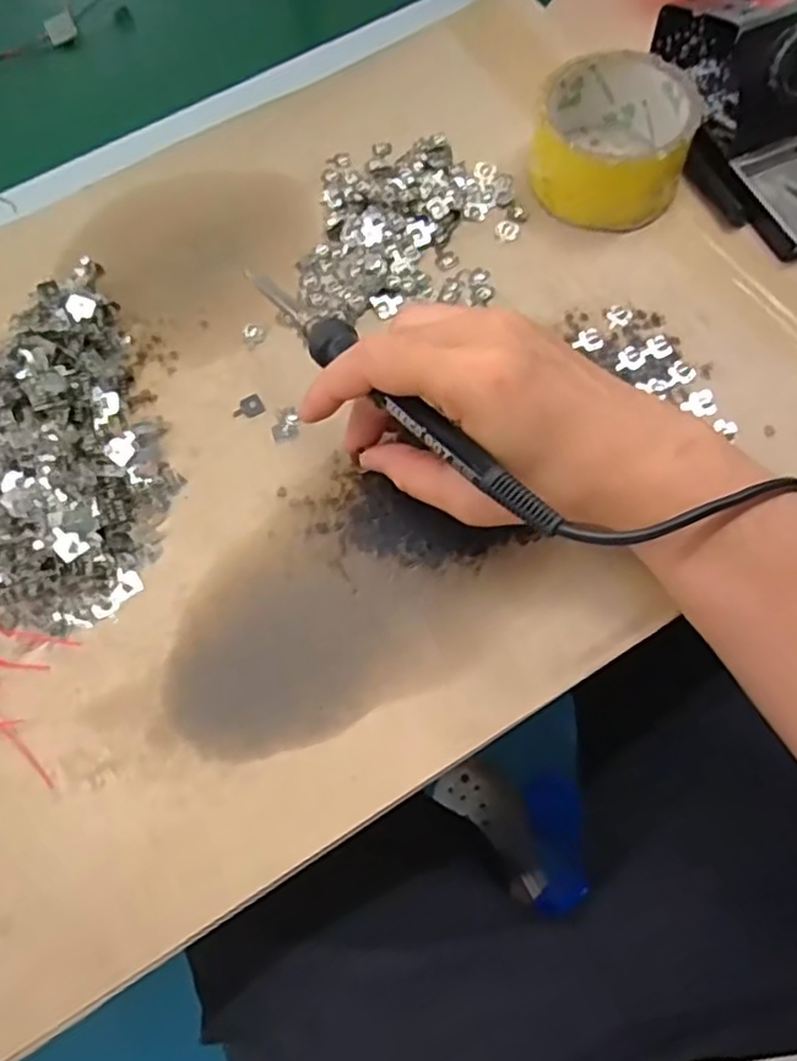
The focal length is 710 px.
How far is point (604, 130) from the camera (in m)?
0.383
